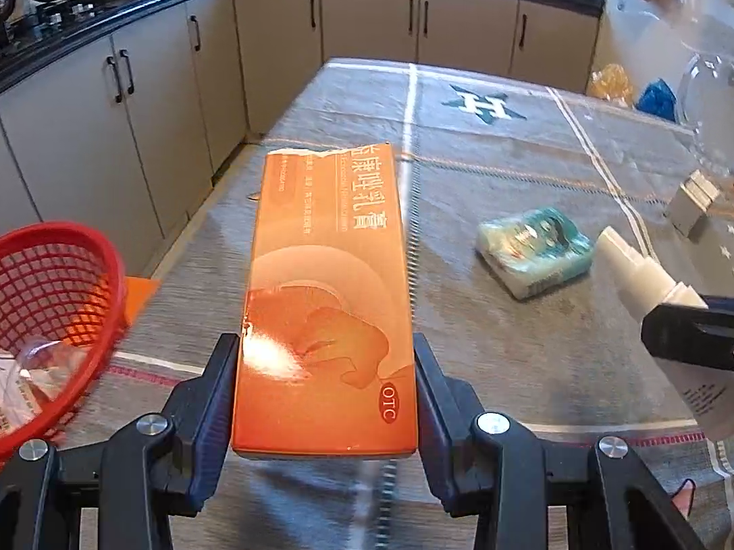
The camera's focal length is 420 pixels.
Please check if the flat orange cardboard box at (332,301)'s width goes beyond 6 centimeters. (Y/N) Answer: N
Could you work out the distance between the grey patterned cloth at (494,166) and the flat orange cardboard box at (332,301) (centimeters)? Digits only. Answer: 29.6
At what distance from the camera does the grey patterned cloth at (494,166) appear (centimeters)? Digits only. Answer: 35.1
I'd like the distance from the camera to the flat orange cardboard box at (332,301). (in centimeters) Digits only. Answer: 11.2
